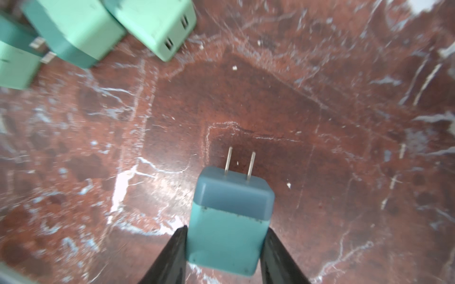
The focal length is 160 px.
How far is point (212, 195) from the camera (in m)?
0.079
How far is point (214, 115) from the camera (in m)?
0.130
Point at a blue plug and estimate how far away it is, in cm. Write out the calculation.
Location: (234, 197)
Edges: (193, 201), (270, 218)
Span in pixels = √((270 - 193)² + (218 - 201)²) = 79 px
Physical span ≈ 4.0 cm
Distance = focal length · physical span / span in pixels = 160 · 4.0 / 79 = 8.1 cm
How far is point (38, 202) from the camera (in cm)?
14.4
